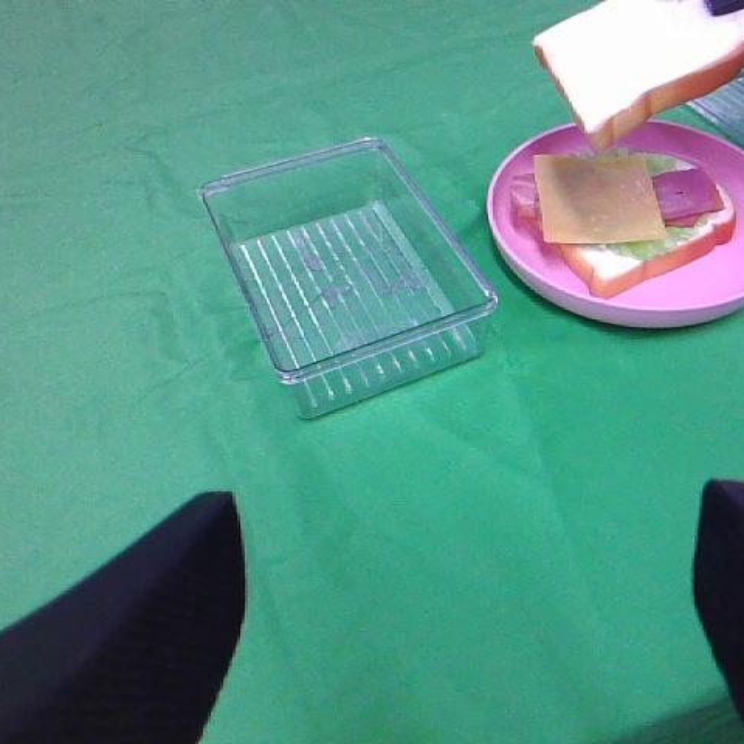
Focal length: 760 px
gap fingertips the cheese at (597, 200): 44 centimetres
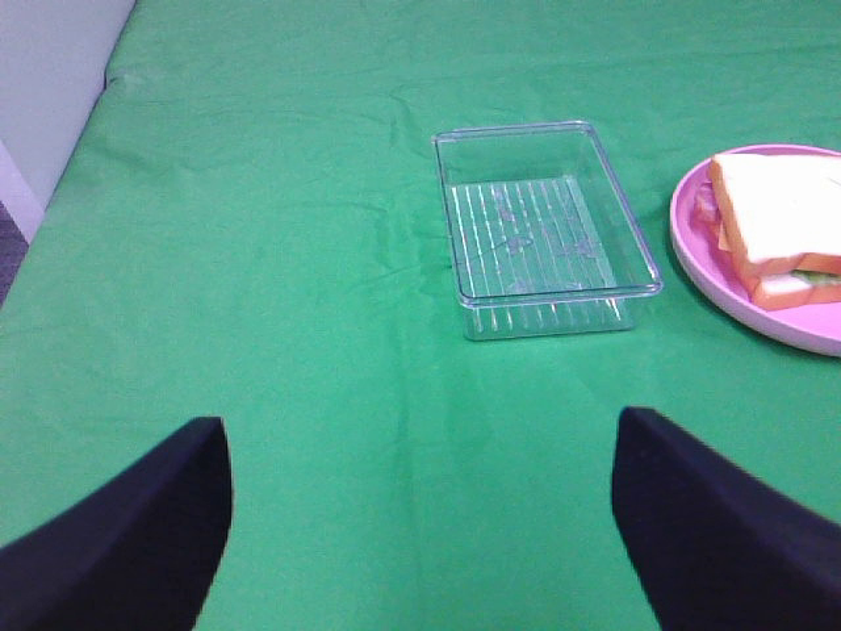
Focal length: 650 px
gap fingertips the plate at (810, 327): 42 centimetres
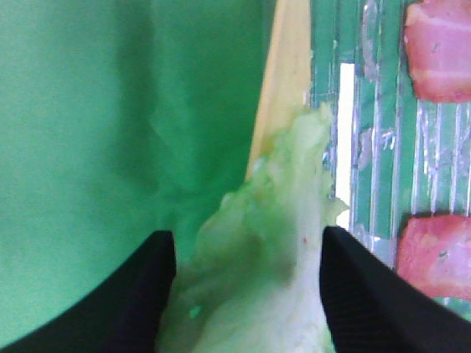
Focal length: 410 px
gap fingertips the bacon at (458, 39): 15 centimetres
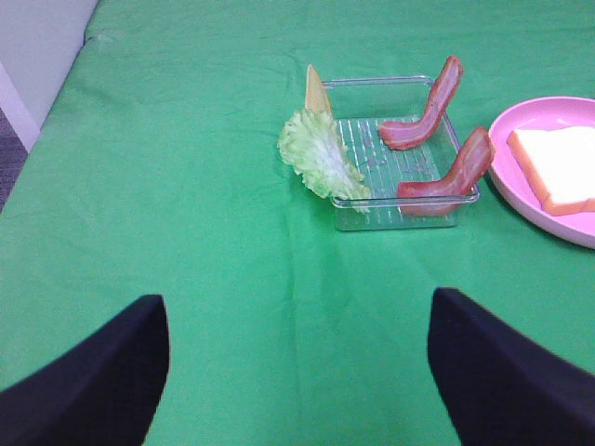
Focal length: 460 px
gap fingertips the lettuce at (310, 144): 33 centimetres
